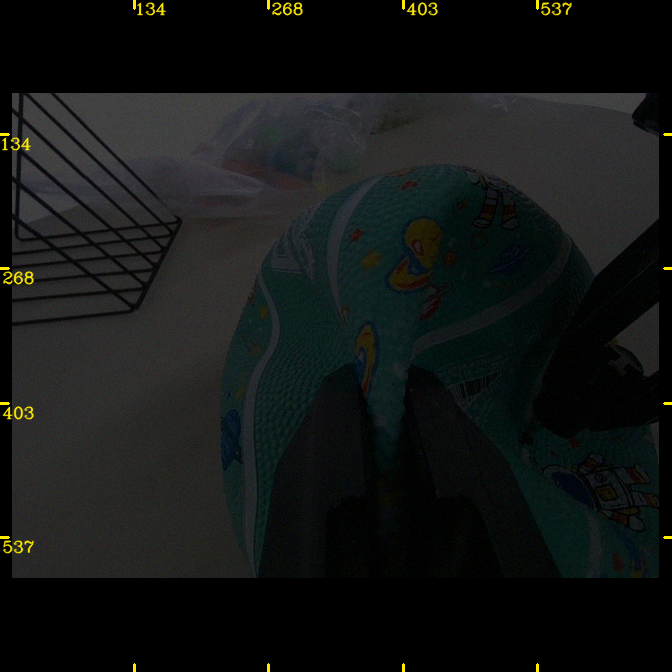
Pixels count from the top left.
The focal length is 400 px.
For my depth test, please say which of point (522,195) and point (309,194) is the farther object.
point (309,194)
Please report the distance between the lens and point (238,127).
around 20.2 inches
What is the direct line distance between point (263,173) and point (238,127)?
around 4.4 inches
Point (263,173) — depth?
around 17.9 inches
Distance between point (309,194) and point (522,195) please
around 13.1 inches
